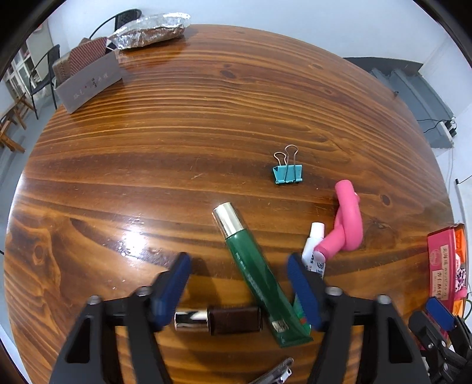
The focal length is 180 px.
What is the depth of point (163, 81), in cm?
19.3
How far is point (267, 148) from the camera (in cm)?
17.3
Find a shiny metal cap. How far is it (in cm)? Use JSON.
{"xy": [192, 320], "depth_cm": 10.1}
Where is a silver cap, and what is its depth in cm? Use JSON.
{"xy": [228, 220], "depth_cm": 12.7}
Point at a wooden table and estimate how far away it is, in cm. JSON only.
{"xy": [183, 142], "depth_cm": 16.2}
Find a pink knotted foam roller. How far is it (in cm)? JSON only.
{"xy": [348, 221], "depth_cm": 12.2}
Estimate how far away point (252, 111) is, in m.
0.189
